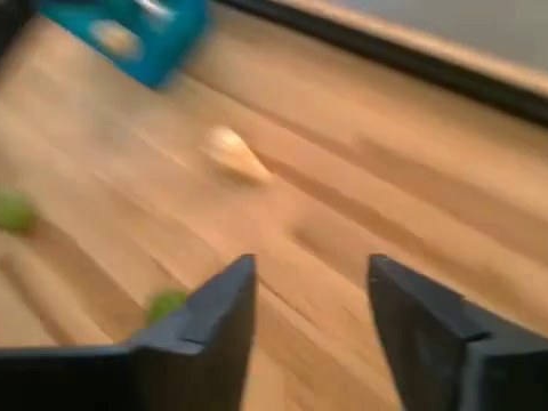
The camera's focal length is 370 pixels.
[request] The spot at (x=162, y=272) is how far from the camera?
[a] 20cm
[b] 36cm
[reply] [b] 36cm
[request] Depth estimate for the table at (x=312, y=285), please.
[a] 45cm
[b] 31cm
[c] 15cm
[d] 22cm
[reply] [b] 31cm
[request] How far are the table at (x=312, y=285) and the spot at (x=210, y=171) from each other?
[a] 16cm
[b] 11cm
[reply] [a] 16cm
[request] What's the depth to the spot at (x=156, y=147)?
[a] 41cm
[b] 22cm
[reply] [a] 41cm
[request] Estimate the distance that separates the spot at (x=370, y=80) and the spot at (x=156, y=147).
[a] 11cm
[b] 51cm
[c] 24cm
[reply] [c] 24cm
